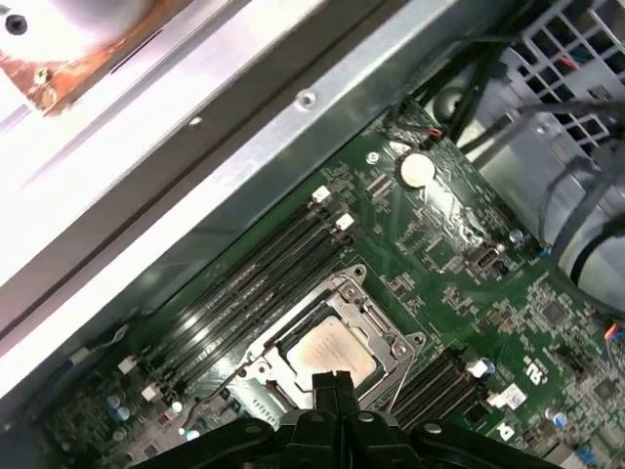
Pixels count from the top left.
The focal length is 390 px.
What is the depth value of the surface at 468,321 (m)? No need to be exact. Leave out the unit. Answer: 0.24
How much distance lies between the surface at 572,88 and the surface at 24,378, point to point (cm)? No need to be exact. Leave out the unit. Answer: 28
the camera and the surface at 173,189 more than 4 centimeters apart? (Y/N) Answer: Y
